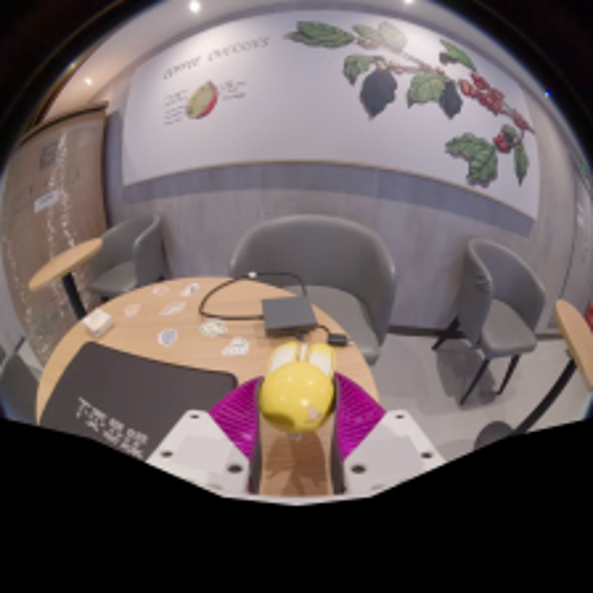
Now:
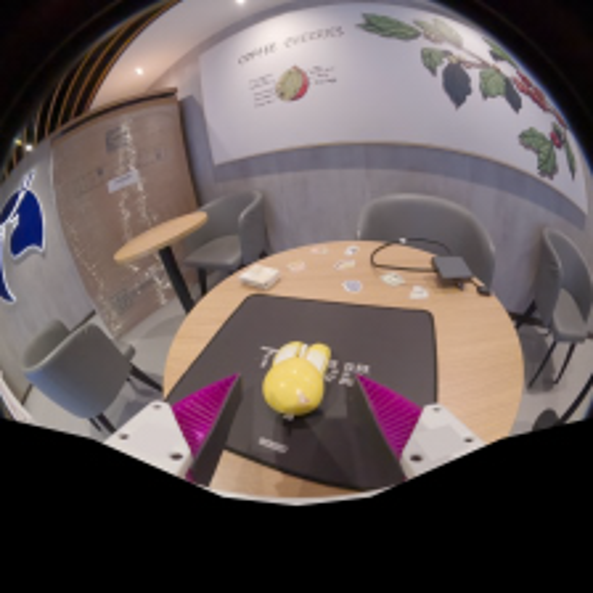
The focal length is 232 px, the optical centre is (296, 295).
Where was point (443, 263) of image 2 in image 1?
[276, 308]
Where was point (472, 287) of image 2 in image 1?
[322, 334]
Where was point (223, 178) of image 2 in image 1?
[130, 200]
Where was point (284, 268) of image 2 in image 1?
[120, 313]
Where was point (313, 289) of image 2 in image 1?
[132, 340]
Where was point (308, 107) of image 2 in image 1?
[212, 125]
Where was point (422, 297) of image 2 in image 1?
[238, 353]
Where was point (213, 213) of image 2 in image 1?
[117, 236]
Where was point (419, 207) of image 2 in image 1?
[311, 229]
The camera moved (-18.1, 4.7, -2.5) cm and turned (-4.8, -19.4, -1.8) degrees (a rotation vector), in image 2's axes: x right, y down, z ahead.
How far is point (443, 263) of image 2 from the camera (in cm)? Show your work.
Same point in image 1: (276, 308)
Lens distortion: too large to triangulate
Depth ≈ 35.1 cm
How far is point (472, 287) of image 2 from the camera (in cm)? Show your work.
Same point in image 1: (322, 334)
Lens distortion: too large to triangulate
Depth ≈ 33.6 cm
